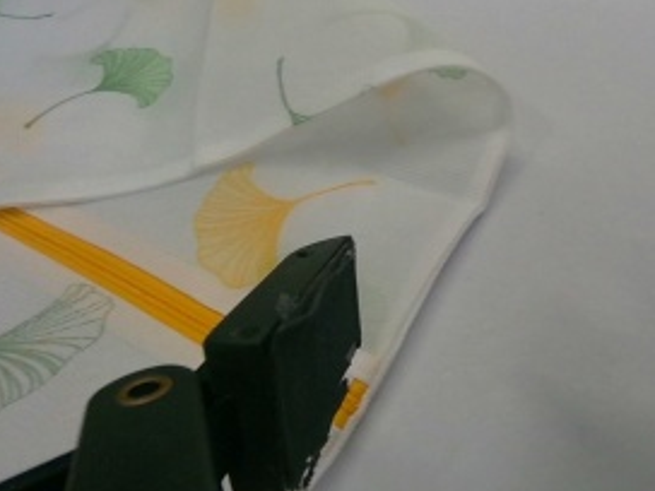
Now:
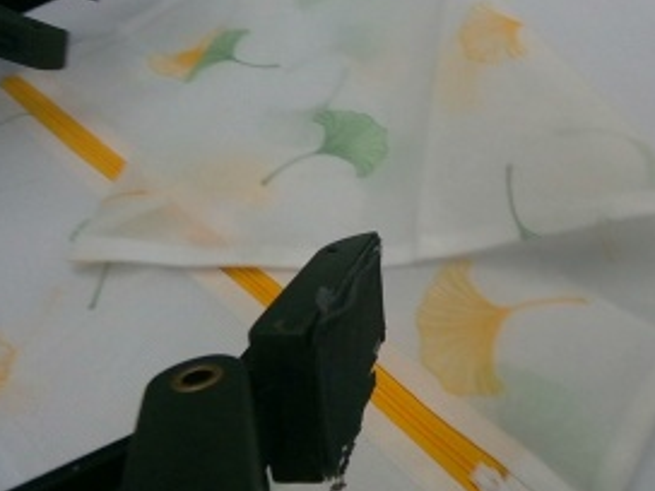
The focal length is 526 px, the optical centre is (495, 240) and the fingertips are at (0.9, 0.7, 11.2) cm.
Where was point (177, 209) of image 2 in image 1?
out of view
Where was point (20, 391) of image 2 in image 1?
out of view
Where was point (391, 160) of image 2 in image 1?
[174, 85]
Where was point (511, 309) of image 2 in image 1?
[298, 200]
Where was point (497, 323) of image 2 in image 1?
[282, 216]
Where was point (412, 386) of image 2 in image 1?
[188, 287]
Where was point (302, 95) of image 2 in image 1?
[78, 39]
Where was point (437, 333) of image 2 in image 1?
[216, 234]
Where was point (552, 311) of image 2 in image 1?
[338, 195]
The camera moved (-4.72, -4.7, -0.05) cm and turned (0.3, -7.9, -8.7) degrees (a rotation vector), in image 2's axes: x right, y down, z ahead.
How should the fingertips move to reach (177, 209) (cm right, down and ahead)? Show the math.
Match in image 1: out of view, so can't triangulate
Depth ≈ 24.0 cm
Right of the camera = (x − centre x) × depth / focal length = (177 − 495) × 24.0 / 526 = -14.5 cm
Down from the camera = (y − centre y) × depth / focal length = (209 − 240) × 24.0 / 526 = -1.4 cm
From the fingertips = (right, down, depth) − fingertips = (-14.5, -1.4, 24.0) − (0.9, 0.7, 11.2) = (-15.4, -2.1, 12.8) cm
Between the fingers? no
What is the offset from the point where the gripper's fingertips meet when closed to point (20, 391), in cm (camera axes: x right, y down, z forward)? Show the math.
Match in image 1: out of view, so can't triangulate
Depth ≈ 19.1 cm
Right of the camera ≈ -17.4 cm
Down from the camera ≈ 5.6 cm
From the fingertips = (right, down, depth) − fingertips = (-17.4, 5.6, 19.1) − (0.9, 0.7, 11.2) = (-18.3, 4.9, 7.9) cm
Between the fingers? no
